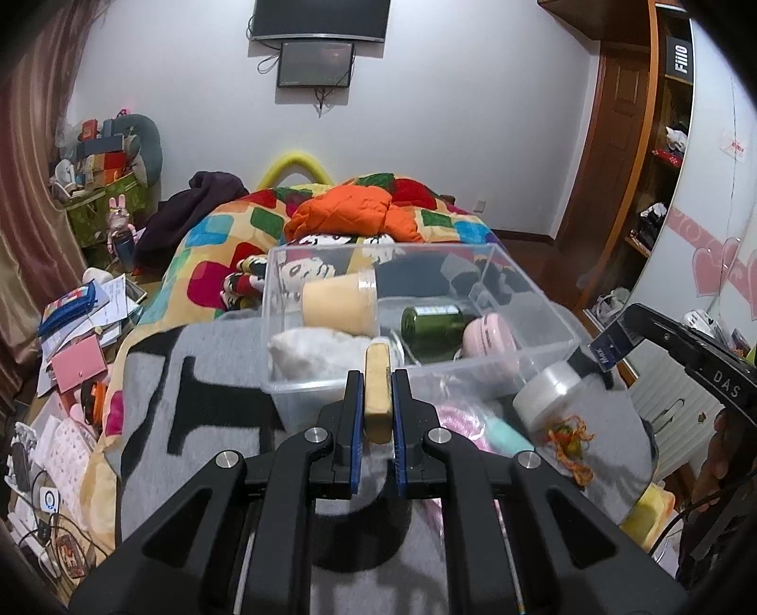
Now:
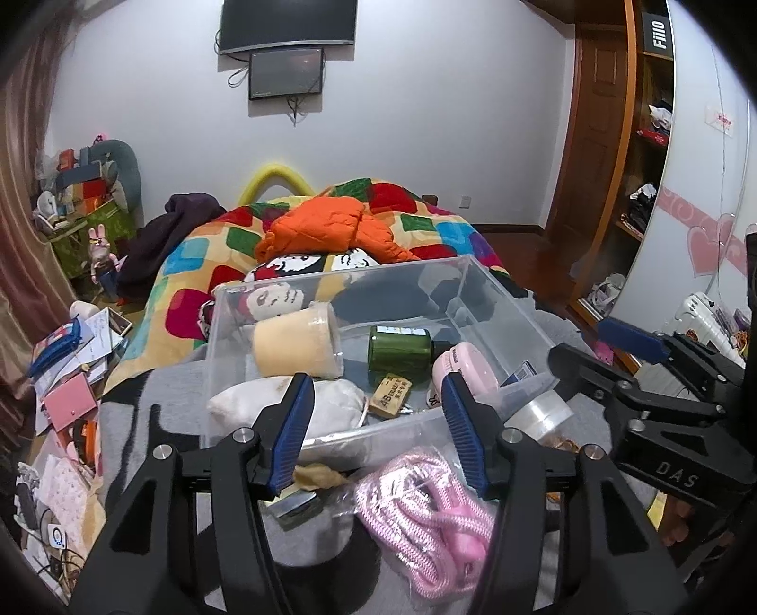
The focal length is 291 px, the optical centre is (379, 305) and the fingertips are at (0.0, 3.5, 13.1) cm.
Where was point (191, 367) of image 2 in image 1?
[229, 323]
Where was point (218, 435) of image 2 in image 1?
[275, 372]
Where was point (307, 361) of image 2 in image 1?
[355, 316]
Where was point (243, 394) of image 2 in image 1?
[303, 335]
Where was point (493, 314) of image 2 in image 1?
[511, 301]
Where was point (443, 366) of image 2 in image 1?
[474, 329]
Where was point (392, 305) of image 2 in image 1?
[417, 288]
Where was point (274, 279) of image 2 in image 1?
[309, 253]
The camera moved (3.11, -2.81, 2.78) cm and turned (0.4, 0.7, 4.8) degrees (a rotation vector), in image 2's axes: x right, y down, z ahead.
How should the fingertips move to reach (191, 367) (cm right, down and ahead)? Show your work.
Same point in image 1: (229, 323)
Lens distortion: too large to triangulate
Depth: about 24.5 cm
Right of the camera: about -18.9 cm
Down from the camera: about 6.2 cm
From the fingertips = (right, down, depth) - fingertips = (-18.9, 6.2, 24.5) - (0.0, 3.5, 13.1) = (-18.9, 2.7, 11.4) cm
If I closed now, would that point be between the fingertips? no
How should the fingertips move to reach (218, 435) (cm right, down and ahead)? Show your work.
Same point in image 1: (275, 372)
Lens distortion: too large to triangulate
Depth: about 13.7 cm
Right of the camera: about -9.2 cm
Down from the camera: about 7.5 cm
From the fingertips = (right, down, depth) - fingertips = (-9.2, 7.5, 13.7) - (0.0, 3.5, 13.1) = (-9.2, 4.0, 0.6) cm
If I closed now, would that point be between the fingertips? no
